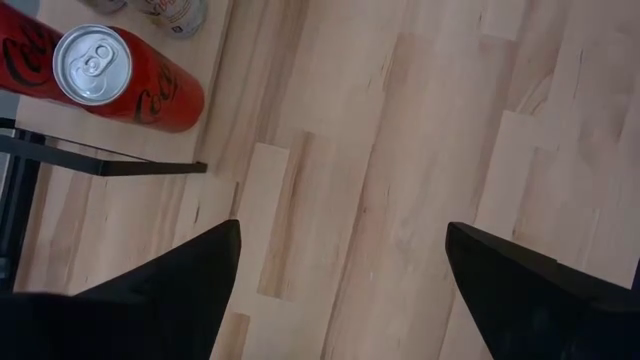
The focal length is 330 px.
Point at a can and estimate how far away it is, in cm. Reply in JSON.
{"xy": [127, 84], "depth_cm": 21.5}
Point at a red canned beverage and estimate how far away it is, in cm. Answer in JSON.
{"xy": [30, 39], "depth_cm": 24.3}
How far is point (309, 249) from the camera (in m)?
0.38
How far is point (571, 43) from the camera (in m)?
0.37
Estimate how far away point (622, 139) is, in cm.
37.6
